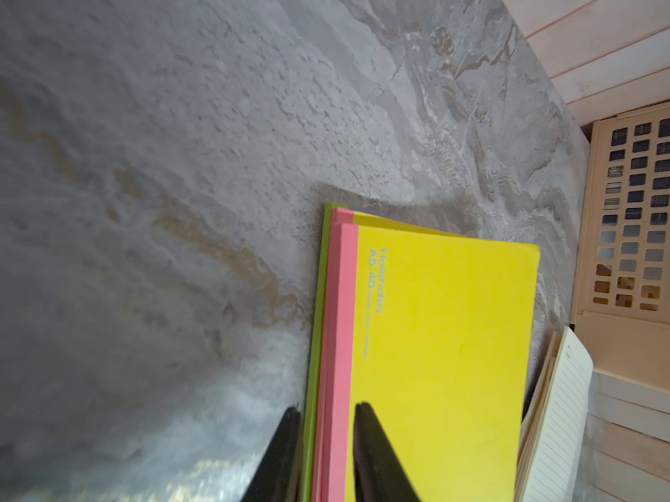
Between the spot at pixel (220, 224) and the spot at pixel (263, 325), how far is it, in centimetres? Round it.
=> roughly 4cm
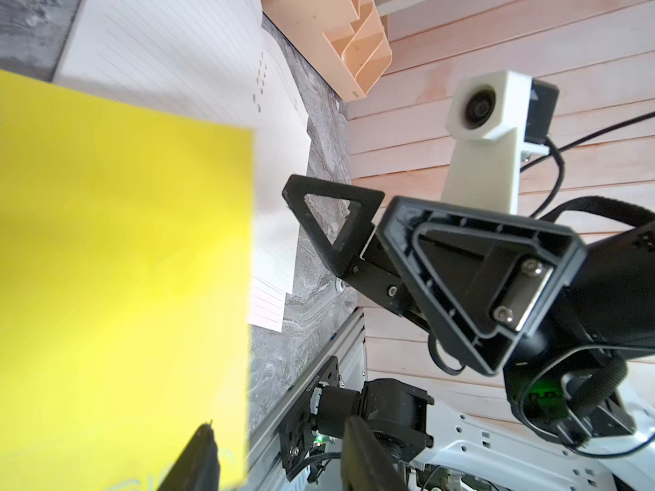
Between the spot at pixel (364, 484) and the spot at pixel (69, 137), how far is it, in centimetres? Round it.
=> roughly 19cm
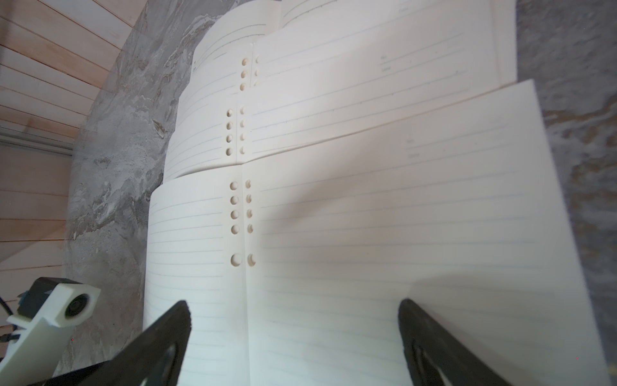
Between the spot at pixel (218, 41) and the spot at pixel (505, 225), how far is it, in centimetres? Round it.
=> roughly 24cm
